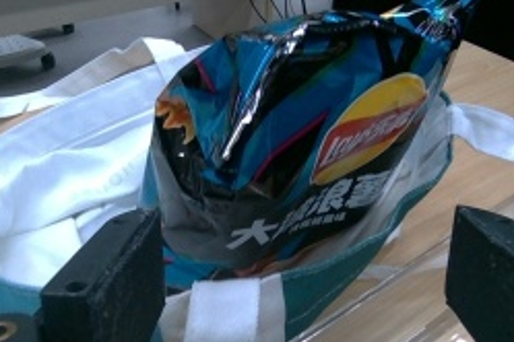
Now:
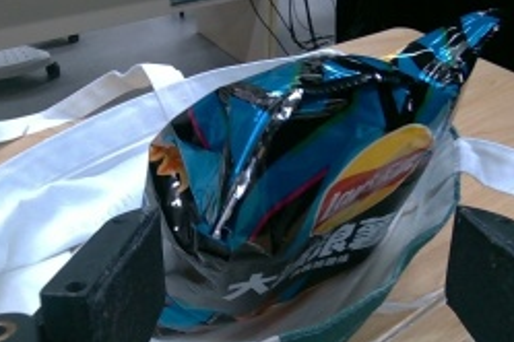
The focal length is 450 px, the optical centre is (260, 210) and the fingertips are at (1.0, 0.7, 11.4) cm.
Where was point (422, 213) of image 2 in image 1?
[415, 176]
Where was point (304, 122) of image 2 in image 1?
[306, 64]
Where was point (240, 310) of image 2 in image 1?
[241, 263]
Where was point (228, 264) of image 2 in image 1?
[232, 205]
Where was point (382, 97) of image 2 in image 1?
[380, 45]
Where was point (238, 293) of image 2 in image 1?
[240, 241]
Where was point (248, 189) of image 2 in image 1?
[253, 128]
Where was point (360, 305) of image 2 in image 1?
[357, 249]
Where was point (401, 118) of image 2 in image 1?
[397, 66]
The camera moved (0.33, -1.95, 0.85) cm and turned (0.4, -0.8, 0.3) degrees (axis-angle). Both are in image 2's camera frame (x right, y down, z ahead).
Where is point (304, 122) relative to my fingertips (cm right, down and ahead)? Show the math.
Same point in image 1: (306, 64)
Lens distortion: small
With the camera's turn undone = (306, 64) rotated by (-0.4, 0.8, -0.3) degrees = (311, 67)
Disparity in y = 67 - 122 = -55 px
Pixels from centre = 67 - 210 = -143 px
Depth = (focal length × move down - pixels from centre × move ahead) / disparity = (450 × (-1.95) - (-143) × 0.85) / (-55) = (-877.5 - (-121.55)) / (-55) = -755.95 / (-55) = 13.7 cm
Right of the camera = (x - centre x) × depth / focal length = (304 - 260) × 13.7 / 450 = 1.3 cm
Down from the camera = (y - centre y) × depth / focal length = (122 - 210) × 13.7 / 450 = -2.7 cm
Offset = (right, down, depth) - fingertips = (1.3, -2.7, 13.7) - (1.0, 0.7, 11.4) = (0.3, -3.4, 2.3) cm
Would closing now pinch that exact spot? no
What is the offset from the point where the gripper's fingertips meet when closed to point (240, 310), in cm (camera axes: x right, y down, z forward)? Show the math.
Same point in image 1: (241, 263)
Lens distortion: small
With the camera's turn undone = (241, 263) rotated by (-0.4, 0.8, -0.3) degrees = (248, 266)
Disparity in y = 266 - 310 = -44 px
Pixels from centre = 266 - 210 = 56 px
Depth = (focal length × move down - pixels from centre × move ahead) / disparity = (450 × (-1.95) - 56 × 0.85) / (-44) = (-877.5 - 47.6) / (-44) = -925.1 / (-44) = 21.0 cm
Right of the camera = (x - centre x) × depth / focal length = (240 - 260) × 21.0 / 450 = -0.9 cm
Down from the camera = (y - centre y) × depth / focal length = (310 - 210) × 21.0 / 450 = 4.7 cm
Offset = (right, down, depth) - fingertips = (-0.9, 4.7, 21.0) - (1.0, 0.7, 11.4) = (-1.9, 4.0, 9.6) cm
Would closing now pinch that exact spot? no
